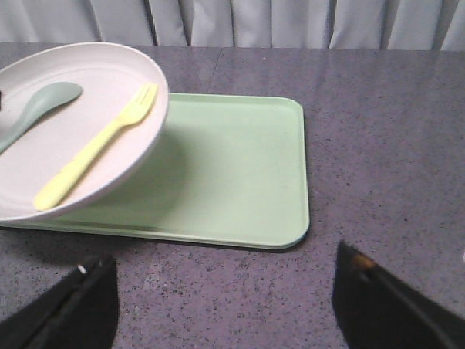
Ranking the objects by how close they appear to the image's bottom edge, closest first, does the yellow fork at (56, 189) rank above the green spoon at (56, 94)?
yes
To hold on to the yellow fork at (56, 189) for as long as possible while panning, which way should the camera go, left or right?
left
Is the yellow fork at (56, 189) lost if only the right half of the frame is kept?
yes
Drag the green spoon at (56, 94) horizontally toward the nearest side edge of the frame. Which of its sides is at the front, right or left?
left
